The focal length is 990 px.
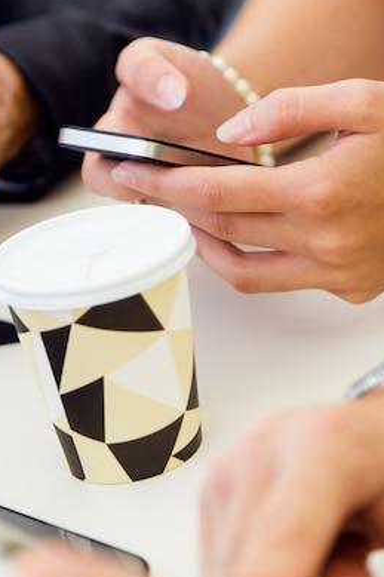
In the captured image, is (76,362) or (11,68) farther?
(11,68)

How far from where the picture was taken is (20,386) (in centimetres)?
65

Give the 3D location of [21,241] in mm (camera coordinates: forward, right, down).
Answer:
(553, -95, -26)

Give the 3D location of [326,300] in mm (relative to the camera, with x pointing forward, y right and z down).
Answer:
(700, 96, 8)

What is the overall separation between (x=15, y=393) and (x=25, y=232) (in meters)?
0.14

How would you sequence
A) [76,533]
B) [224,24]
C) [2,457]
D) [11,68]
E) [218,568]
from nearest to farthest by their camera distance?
[218,568], [76,533], [2,457], [11,68], [224,24]

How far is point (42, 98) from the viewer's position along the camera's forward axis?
3.09 feet

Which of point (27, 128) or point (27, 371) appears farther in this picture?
point (27, 128)

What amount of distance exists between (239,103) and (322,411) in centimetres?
49

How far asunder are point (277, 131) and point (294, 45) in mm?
296

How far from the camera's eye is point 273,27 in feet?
2.93

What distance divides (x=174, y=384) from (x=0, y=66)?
491mm

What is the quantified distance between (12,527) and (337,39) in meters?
0.60

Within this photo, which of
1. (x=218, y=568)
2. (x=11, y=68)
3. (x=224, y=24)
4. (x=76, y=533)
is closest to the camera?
(x=218, y=568)

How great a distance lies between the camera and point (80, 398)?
0.51 meters

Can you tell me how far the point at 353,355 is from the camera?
2.04 feet

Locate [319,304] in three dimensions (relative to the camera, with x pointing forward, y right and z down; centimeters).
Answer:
(70, 9, 1)

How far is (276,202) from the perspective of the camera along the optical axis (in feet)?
2.01

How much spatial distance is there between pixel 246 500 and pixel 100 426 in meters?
0.18

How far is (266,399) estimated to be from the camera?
594 mm

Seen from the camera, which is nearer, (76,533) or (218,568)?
(218,568)

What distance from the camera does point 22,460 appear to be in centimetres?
58

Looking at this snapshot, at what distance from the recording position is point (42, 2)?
1309mm
